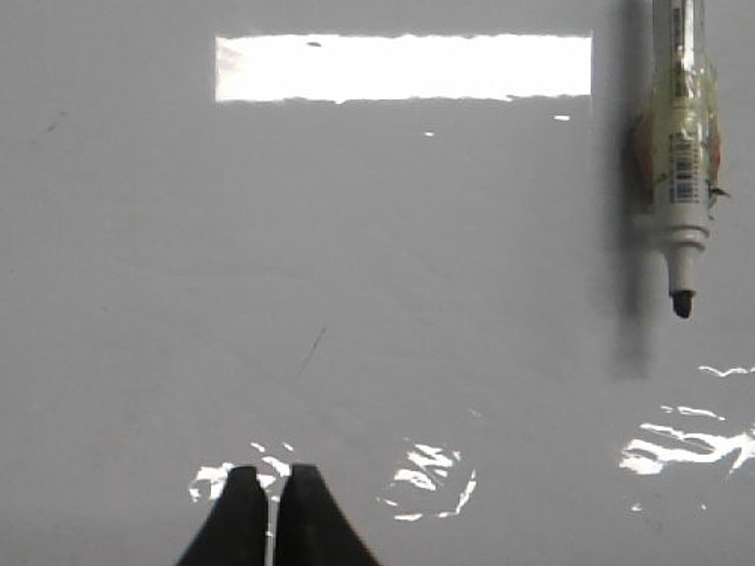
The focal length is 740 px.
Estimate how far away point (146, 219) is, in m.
0.223
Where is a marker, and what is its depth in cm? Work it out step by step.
Location: (683, 113)
Edges: (652, 149), (720, 143)
Span in pixels = sqrt((720 - 652)**2 + (149 - 143)**2) = 68 px
True span ~ 2.2 cm
Depth = focal length * true span / span in pixels = 740 * 2.2 / 68 = 23.9 cm
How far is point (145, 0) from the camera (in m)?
0.241
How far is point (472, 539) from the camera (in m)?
0.211
